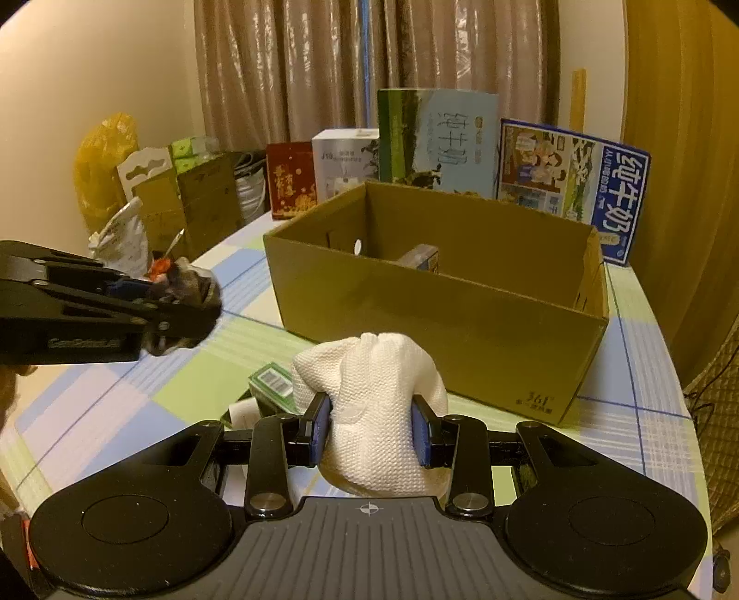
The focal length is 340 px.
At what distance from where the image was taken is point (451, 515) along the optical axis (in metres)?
0.055

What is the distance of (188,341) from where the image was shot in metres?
0.190

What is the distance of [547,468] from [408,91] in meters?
0.588

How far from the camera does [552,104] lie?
42.87 inches

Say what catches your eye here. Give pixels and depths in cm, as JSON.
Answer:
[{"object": "checked tablecloth", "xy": [645, 429], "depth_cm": 26.5}, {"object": "cardboard box", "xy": [444, 323], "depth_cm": 29.1}, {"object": "scrunchie", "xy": [192, 288], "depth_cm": 18.7}, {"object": "green packet", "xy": [272, 383], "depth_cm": 28.4}, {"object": "small carton", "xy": [423, 259], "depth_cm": 44.6}]

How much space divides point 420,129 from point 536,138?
0.673 feet

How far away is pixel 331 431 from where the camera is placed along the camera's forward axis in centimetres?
12.8

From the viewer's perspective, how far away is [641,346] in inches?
14.25

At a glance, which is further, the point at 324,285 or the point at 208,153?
the point at 208,153

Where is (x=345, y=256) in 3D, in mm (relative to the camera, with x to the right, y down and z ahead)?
(-21, -55, 306)

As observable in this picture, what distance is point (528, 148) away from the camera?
1.661 feet

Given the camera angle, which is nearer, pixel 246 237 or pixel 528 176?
pixel 528 176

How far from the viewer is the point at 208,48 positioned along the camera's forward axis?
4.400 ft

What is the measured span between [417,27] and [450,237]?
125.6cm

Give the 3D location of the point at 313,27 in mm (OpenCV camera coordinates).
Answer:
(-255, -1355, 1166)

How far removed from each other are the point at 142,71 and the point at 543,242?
2.081m

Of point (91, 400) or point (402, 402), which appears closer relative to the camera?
point (402, 402)

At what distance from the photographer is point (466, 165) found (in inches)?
21.08
